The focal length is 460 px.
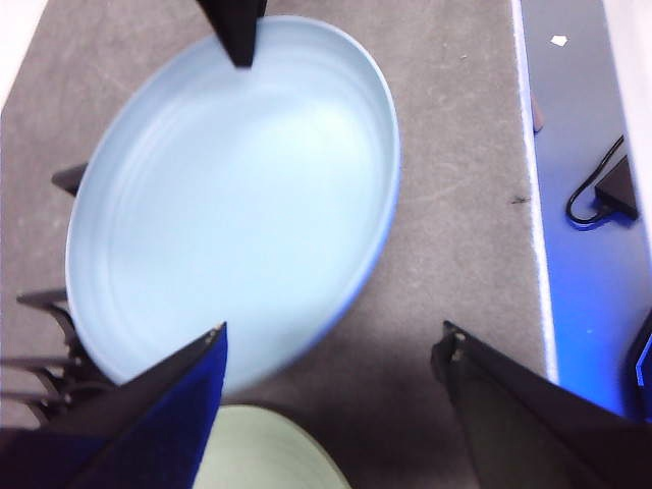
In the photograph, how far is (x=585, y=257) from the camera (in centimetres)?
95.9

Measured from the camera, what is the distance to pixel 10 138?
27.18 inches

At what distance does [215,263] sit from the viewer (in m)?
0.246

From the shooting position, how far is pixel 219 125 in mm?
270

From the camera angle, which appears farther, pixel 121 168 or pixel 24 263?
pixel 24 263

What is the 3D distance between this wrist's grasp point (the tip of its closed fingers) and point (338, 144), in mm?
127

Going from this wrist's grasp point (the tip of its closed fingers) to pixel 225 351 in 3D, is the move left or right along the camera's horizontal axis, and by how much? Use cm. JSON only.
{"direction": "left", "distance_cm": 3.0}

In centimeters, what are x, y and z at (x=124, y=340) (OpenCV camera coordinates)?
(-10.3, 4.7, 22.9)

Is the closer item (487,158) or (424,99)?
(487,158)

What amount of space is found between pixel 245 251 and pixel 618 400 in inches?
34.64

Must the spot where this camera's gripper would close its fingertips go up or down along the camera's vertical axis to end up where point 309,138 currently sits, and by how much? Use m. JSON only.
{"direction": "up", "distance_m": 0.084}

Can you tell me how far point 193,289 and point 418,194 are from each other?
0.158 metres

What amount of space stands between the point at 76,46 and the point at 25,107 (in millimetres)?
122

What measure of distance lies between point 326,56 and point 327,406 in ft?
0.669

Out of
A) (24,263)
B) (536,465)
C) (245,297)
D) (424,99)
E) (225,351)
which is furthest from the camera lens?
(24,263)

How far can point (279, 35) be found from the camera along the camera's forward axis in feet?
0.815

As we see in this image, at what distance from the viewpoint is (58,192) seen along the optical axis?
56.0 cm

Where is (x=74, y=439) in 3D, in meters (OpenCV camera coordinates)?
(-0.038, 0.029, 0.068)

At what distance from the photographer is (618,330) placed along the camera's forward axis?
35.00 inches

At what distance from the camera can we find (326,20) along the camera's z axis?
42.5cm

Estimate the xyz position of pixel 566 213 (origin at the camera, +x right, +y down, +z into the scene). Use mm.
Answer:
(502, -68, 1001)

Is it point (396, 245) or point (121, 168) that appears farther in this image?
point (396, 245)

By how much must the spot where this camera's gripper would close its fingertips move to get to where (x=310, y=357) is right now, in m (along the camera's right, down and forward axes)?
(-0.016, 0.048, 0.174)

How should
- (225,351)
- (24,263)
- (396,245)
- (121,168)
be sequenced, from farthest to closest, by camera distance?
(24,263)
(396,245)
(121,168)
(225,351)

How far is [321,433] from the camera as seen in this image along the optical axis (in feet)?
0.933

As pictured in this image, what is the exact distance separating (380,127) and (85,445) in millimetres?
174

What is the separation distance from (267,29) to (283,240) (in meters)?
0.116
